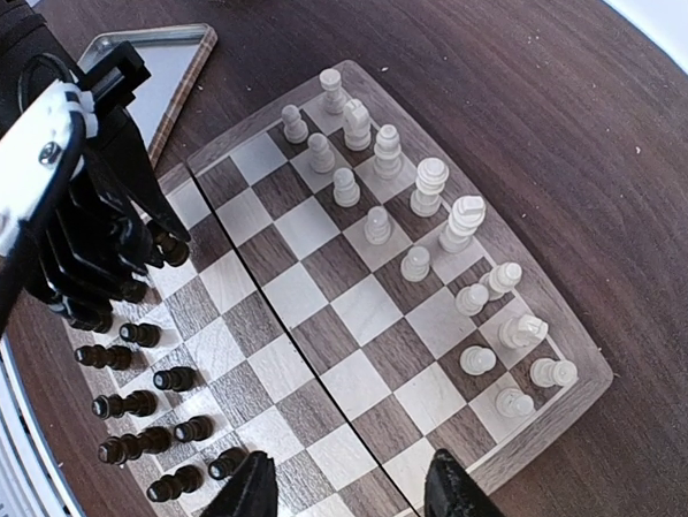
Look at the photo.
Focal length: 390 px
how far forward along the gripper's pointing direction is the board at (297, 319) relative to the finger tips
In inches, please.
It's 4.9 inches.
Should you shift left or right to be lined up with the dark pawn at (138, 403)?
Left for the dark pawn at (138, 403).
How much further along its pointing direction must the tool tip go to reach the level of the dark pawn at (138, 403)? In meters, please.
It's 0.087 meters.
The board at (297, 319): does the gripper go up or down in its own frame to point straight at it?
For pointing at the board at (297, 319), the required vertical shift in gripper coordinates is down.
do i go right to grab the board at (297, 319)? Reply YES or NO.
NO
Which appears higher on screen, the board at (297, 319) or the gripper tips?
The board at (297, 319) is higher in the picture.
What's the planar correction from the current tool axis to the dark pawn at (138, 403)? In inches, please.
Move the gripper 4.9 inches to the left and 2.8 inches down.
